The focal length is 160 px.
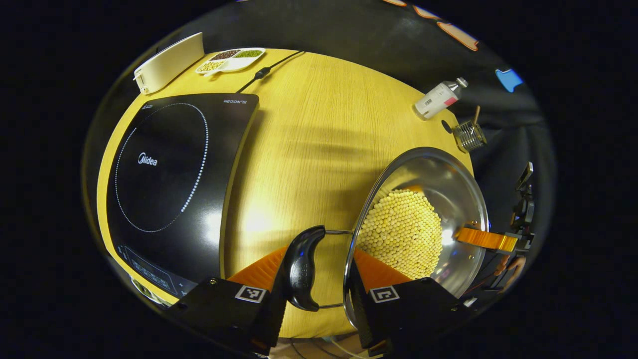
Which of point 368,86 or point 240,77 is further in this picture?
point 368,86

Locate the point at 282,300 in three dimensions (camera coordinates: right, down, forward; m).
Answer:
(-0.023, 0.084, 0.071)

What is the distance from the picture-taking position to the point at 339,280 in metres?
0.185

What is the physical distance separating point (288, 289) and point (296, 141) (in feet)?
0.696

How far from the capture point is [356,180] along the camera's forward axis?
0.235m

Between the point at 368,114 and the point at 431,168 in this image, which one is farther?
the point at 368,114

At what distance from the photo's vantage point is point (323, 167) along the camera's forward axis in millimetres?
229

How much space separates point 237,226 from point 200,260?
0.075m

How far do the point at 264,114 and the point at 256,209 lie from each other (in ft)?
0.562

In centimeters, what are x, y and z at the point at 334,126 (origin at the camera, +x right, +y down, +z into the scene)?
(2.4, -10.7, 25.2)

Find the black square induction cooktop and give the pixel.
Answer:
[175,174]

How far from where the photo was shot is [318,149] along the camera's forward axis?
0.235 metres

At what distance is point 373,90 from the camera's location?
305mm

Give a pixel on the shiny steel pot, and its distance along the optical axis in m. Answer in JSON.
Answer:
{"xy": [448, 174], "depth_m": 0.170}

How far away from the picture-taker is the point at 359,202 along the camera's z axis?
0.745 feet

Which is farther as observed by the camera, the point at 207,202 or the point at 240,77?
the point at 240,77

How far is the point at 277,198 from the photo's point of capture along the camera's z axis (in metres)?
0.204

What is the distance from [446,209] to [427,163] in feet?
0.394

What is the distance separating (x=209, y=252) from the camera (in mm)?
125
